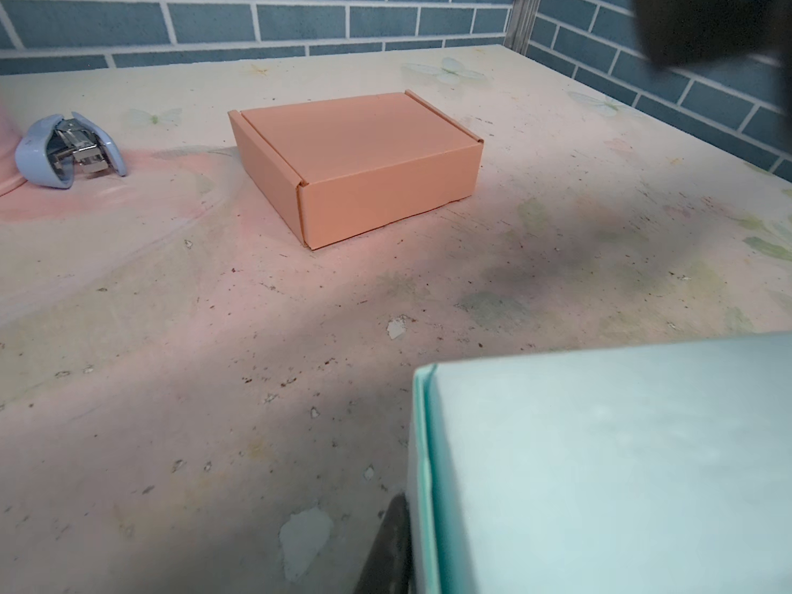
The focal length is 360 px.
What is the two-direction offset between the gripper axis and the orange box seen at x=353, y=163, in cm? left: 4.6 cm, up: 5.8 cm
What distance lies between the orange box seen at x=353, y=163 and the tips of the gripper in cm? 19.4 cm
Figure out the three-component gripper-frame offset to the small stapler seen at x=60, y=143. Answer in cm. left: 23.3 cm, up: 7.0 cm, forward: 19.1 cm
